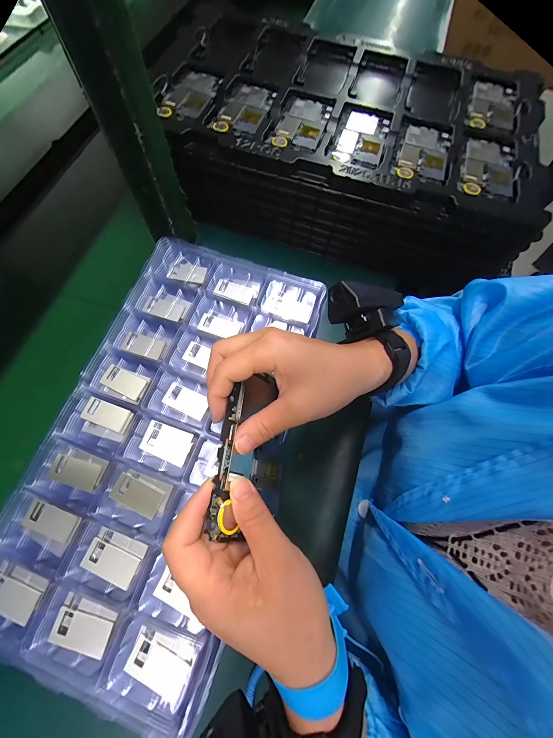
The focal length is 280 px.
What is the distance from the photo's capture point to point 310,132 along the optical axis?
1.244 feet

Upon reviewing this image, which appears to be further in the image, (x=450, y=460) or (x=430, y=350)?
(x=430, y=350)

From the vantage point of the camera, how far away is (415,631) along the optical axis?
7.65 inches

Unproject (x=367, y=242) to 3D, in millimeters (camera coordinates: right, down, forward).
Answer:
(133, -189, 420)

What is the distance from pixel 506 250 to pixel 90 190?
2.332 ft

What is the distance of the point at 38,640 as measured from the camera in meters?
0.208

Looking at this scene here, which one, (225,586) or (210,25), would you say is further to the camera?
(210,25)

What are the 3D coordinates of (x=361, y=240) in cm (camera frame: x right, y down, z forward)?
(12.6, -19.3, 42.2)

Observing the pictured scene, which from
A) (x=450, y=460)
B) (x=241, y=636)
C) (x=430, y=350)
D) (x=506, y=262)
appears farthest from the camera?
(x=506, y=262)

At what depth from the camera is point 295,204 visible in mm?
402

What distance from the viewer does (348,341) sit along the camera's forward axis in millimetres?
248

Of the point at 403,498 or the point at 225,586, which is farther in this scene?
the point at 403,498

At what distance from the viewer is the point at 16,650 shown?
0.201m

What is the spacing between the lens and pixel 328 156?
367 mm

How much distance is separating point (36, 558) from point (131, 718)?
133mm

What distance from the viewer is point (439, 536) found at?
216 mm

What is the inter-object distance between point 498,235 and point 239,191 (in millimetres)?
343

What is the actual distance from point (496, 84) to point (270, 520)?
2.138ft

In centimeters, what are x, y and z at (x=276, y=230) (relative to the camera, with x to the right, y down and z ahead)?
(-0.2, -22.8, 45.6)

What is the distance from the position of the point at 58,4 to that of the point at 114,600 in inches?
17.15

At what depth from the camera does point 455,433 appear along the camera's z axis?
226 mm

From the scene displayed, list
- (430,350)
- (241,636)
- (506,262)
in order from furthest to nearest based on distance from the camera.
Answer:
(506,262) > (430,350) > (241,636)

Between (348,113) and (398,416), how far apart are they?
1.437ft
